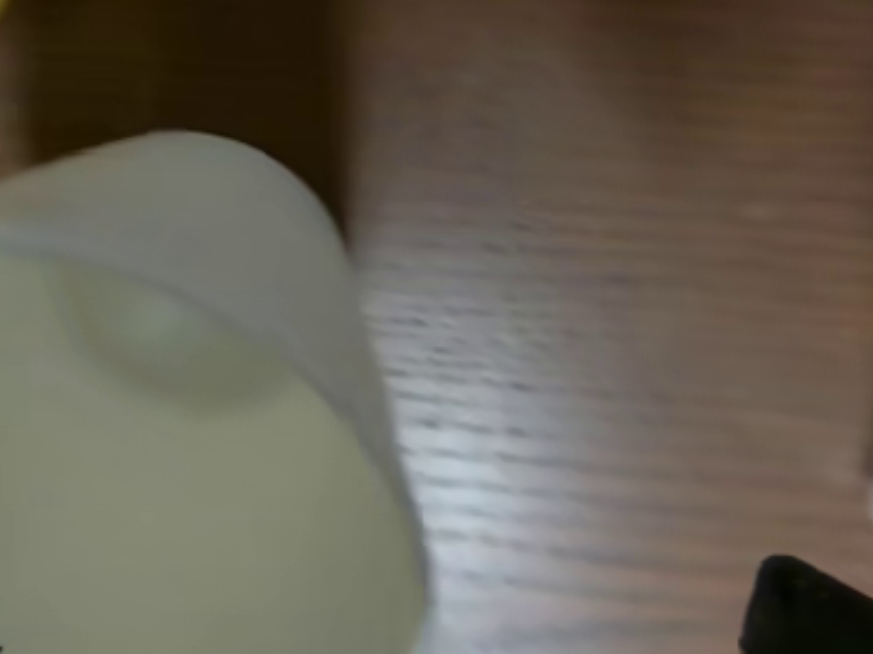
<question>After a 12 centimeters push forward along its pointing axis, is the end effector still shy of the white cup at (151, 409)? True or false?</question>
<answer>False.</answer>
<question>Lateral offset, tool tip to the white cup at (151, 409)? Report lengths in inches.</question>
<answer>Roughly 1.5 inches to the left for the white cup at (151, 409).</answer>
